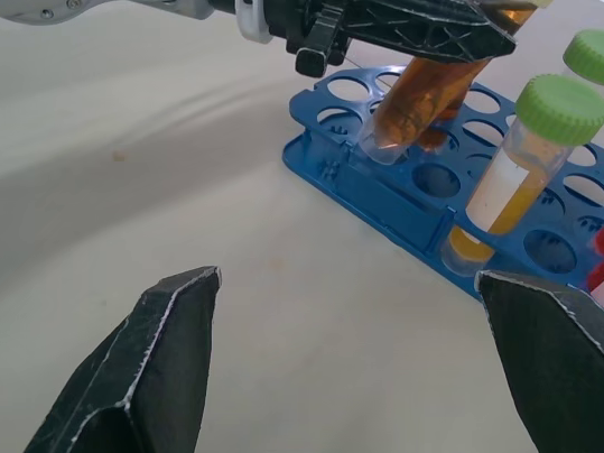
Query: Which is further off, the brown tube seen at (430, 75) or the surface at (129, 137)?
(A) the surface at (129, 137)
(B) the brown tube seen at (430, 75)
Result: (A) the surface at (129, 137)
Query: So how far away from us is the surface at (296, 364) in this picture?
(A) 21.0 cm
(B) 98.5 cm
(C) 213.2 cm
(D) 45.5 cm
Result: (A) 21.0 cm
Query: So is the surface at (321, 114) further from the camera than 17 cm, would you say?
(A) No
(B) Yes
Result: (B) Yes
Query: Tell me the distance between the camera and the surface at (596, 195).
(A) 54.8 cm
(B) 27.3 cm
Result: (B) 27.3 cm
